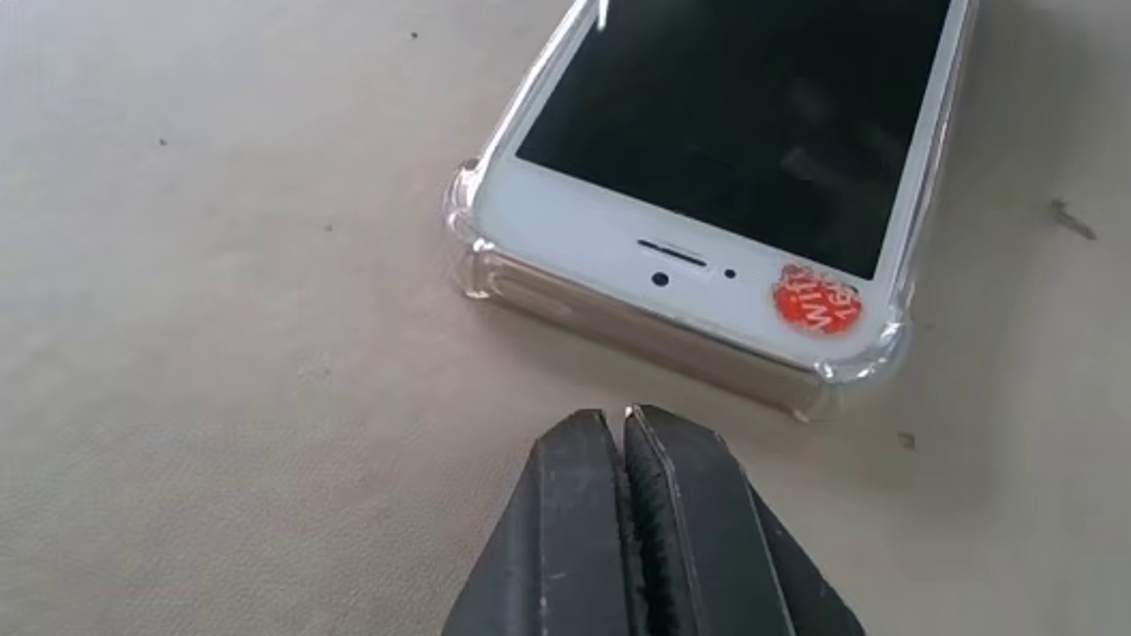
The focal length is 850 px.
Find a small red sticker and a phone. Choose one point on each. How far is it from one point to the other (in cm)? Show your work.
Small red sticker: pixel (817, 305), depth: about 10.8 cm
Phone: pixel (701, 180), depth: about 11.9 cm
Difference in the image plane: about 2.2 cm
Depth difference = 11.9 - 10.8 = 1.1 cm
Straight-line distance = sqrt(difference in the image plane^2 + depth difference^2) = sqrt(2.2^2 + 1.1^2) = 2.5 cm
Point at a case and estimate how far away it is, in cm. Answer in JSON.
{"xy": [817, 390], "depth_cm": 10.5}
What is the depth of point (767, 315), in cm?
10.7
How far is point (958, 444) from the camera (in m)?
0.111
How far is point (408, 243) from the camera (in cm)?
12.1
